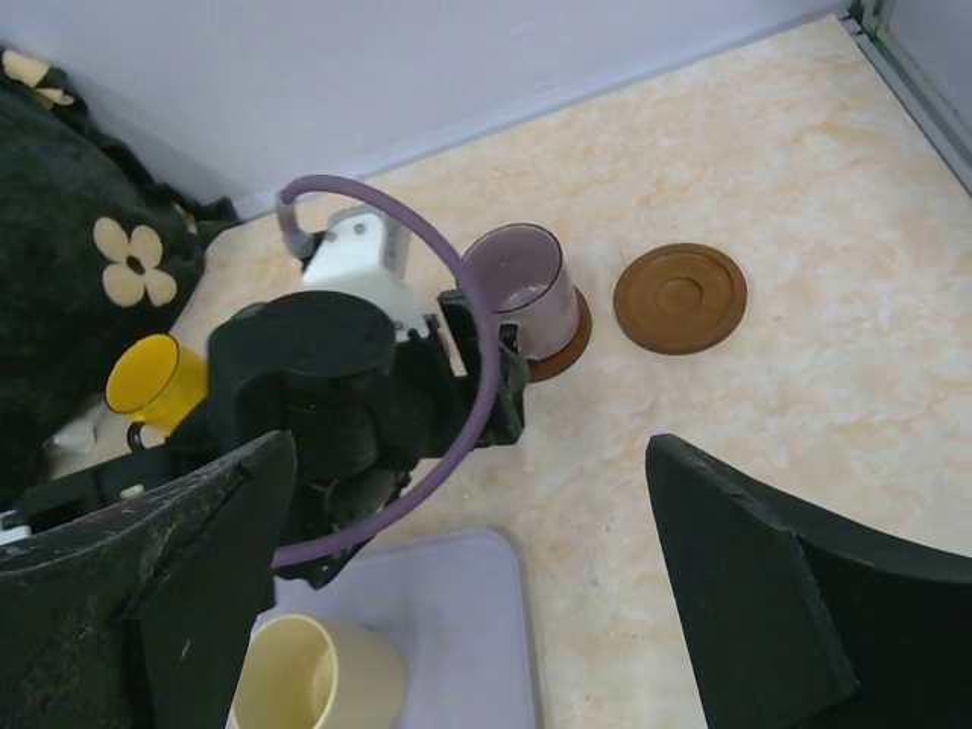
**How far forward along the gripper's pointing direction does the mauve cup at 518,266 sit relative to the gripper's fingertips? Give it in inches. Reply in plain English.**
Measured along the approach axis, the fingertips are short of the mauve cup at 518,266 by 12.9 in.

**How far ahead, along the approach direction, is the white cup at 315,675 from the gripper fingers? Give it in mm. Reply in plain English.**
The white cup at 315,675 lies ahead of the gripper tips, along the gripper axis, by 29 mm.

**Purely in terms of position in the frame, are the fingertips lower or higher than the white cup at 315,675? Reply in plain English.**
The fingertips are higher in the frame.

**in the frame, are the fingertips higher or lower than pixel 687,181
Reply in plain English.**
In the frame, the fingertips appear lower than pixel 687,181.

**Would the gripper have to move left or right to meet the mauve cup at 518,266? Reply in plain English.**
Horizontally, the mauve cup at 518,266 is offset from the gripper to the right.

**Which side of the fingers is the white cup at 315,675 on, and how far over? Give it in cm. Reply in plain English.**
Laterally, the white cup at 315,675 lies away from the gripper tips by 12.4 cm left.

